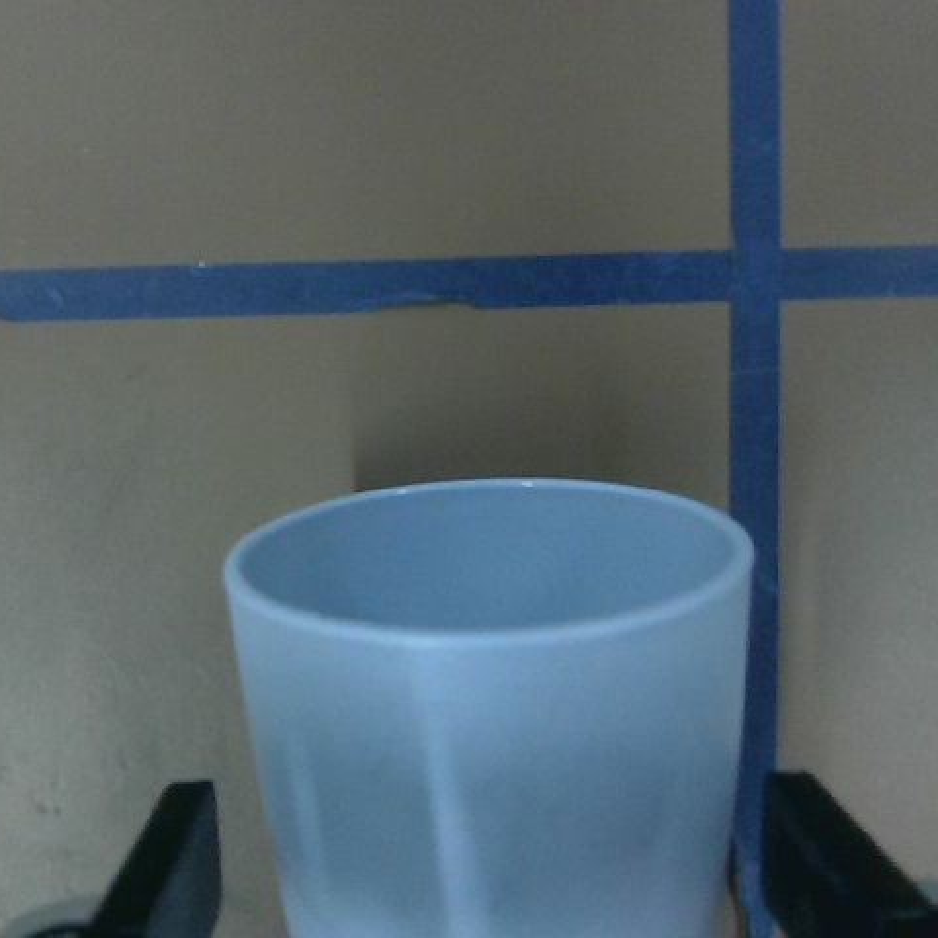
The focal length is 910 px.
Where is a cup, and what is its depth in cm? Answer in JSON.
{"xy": [493, 669], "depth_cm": 11.1}
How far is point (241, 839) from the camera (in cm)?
18.8
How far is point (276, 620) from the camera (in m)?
0.124
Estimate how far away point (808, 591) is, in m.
0.186
